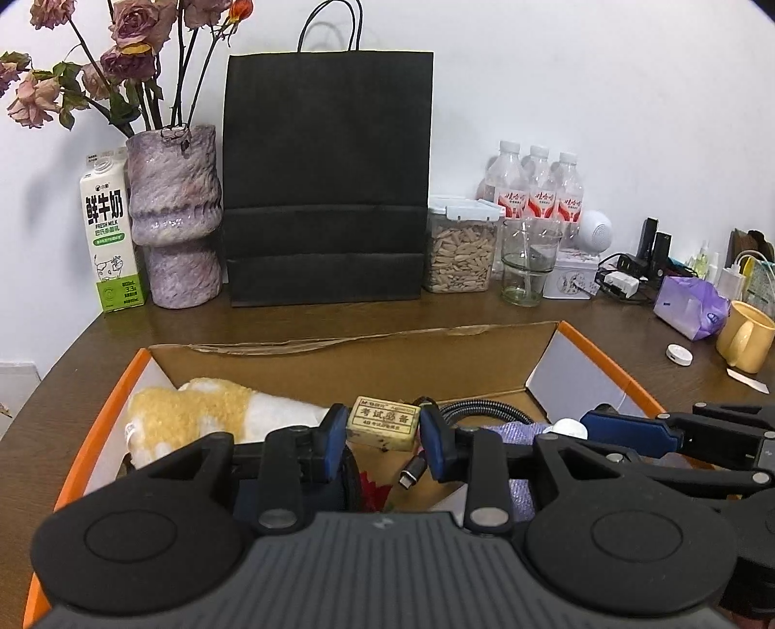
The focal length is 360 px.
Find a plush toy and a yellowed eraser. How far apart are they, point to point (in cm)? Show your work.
Plush toy: at (165, 418), depth ≈ 14.4 cm
Yellowed eraser: at (383, 424), depth ≈ 13.6 cm
Offset across the image ≈ 10.3 cm
Depth offset = 14.4 − 13.6 = 0.8 cm
Total distance = √(offset across the image² + depth offset²) = √(10.3² + 0.8²) = 10.3 cm
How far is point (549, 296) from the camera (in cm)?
51.4
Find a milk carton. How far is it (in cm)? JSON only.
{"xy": [103, 186], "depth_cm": 35.4}
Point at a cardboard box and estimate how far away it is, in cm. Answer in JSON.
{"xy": [545, 370], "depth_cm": 28.8}
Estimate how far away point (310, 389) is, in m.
0.263
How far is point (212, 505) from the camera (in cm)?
5.8
